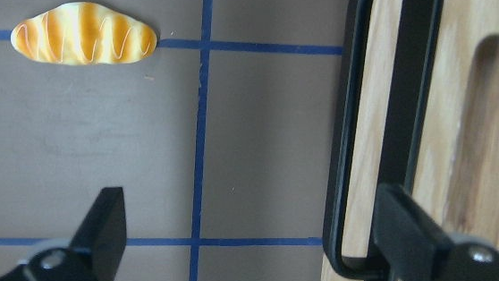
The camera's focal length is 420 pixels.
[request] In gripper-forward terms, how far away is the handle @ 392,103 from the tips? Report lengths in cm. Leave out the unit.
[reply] 8.6
